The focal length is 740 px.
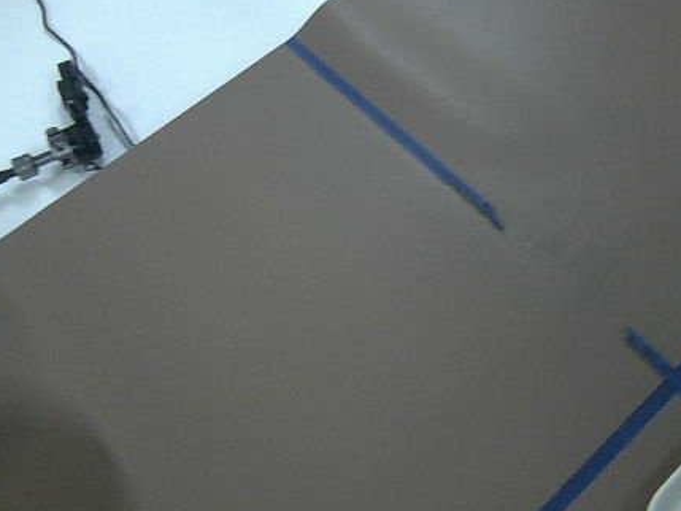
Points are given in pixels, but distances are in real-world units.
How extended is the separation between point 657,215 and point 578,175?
59 mm

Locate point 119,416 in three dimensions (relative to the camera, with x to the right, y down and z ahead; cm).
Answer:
(-14.3, 10.5, 50.0)

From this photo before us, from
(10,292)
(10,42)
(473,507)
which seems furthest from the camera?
(10,42)

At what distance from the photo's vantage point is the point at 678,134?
1.642 ft

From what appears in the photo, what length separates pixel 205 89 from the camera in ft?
1.999

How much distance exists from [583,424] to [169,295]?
29.0 centimetres

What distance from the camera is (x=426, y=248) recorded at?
50.5 cm

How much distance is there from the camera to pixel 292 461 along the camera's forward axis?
1.519 feet

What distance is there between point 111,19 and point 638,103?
0.459 metres

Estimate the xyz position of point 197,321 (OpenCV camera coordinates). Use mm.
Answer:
(-97, 45, 518)

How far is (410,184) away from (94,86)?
0.292 meters

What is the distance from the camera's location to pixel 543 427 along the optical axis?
17.25 inches

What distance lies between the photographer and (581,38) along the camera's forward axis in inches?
21.75

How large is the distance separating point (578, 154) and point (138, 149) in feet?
1.114

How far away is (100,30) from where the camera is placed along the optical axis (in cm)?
66.5

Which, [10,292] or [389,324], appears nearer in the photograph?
[389,324]

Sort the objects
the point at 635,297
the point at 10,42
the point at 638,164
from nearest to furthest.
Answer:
the point at 635,297
the point at 638,164
the point at 10,42

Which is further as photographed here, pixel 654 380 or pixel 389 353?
pixel 389 353

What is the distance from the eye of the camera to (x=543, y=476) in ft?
1.400

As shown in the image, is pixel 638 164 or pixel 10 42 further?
pixel 10 42

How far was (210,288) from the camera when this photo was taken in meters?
0.528

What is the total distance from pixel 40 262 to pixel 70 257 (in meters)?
0.024

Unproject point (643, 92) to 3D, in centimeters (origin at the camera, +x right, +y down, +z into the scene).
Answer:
(22.1, -11.9, 52.1)
